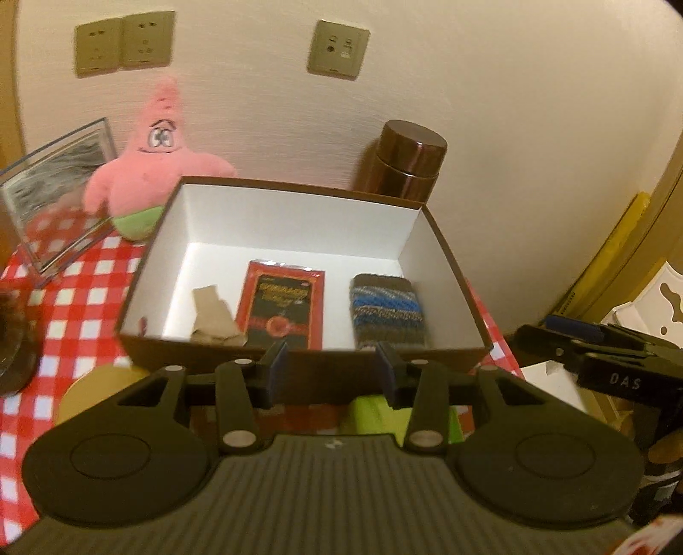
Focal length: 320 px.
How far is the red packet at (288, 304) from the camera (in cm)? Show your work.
Actual span ~ 10.9 cm
Edges: (239, 303), (322, 306)
Apparent span = sqrt((322 - 239)**2 + (306 - 303)**2) = 83 px
Depth = focal length * actual span / apparent span = 320 * 10.9 / 83 = 42.0 cm
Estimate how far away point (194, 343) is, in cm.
21.8
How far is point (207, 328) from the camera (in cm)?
33.9
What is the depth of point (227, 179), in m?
0.387
